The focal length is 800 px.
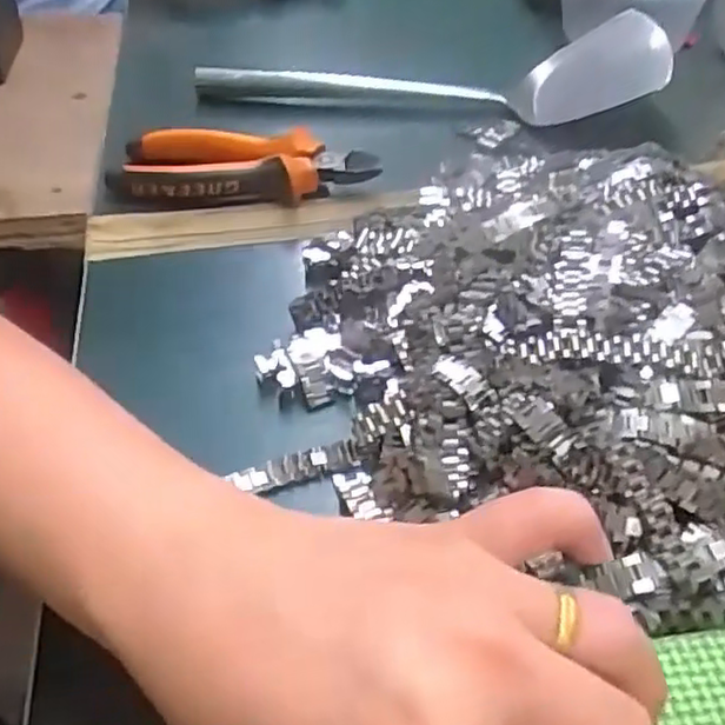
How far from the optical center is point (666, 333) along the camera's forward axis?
0.32 metres

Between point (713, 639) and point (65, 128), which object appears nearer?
point (713, 639)

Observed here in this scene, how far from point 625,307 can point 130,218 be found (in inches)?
10.59

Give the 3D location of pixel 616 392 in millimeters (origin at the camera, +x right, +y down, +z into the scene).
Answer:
(97, 11, 306)

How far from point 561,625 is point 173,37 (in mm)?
652

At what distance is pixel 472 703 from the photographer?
0.552 ft

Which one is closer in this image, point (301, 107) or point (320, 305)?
point (320, 305)

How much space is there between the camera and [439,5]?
0.77 m

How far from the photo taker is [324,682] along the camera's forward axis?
176 mm

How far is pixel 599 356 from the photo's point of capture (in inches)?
12.17

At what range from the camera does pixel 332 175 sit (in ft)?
1.46

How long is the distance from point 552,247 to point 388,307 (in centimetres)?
7.8

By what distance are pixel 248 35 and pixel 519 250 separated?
0.43 m

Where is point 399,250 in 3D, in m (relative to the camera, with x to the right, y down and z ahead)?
(0.018, -0.055, 0.386)

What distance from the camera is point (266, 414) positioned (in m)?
0.35

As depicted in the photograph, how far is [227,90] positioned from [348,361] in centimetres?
27.8

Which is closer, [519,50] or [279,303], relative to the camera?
[279,303]

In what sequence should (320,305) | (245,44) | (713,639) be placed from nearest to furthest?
(713,639), (320,305), (245,44)

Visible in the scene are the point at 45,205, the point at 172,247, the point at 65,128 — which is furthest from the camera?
the point at 65,128

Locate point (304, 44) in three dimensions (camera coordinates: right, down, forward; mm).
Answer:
(-54, -298, 735)

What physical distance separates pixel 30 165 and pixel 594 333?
38.4 centimetres

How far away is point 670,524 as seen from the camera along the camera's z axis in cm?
28.0

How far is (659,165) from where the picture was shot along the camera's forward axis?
0.40 m
